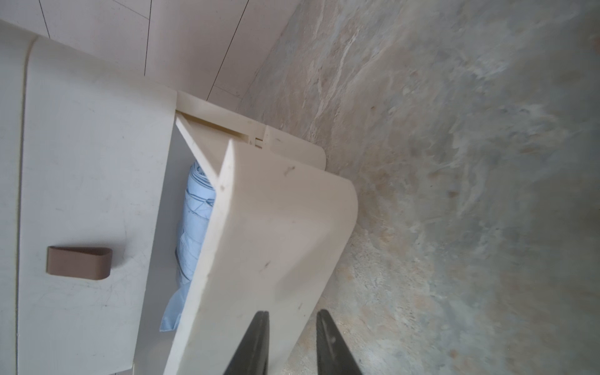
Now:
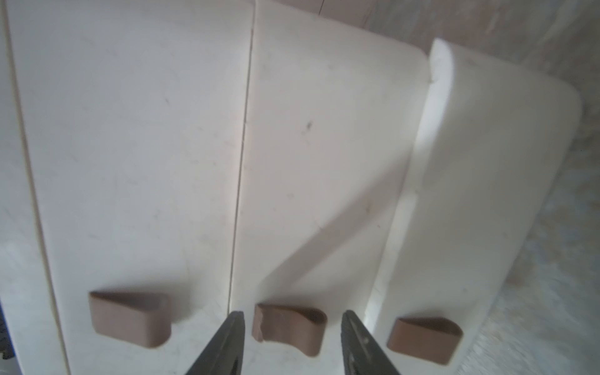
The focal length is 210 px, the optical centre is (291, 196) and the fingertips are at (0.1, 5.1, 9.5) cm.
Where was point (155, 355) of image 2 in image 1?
[92, 292]
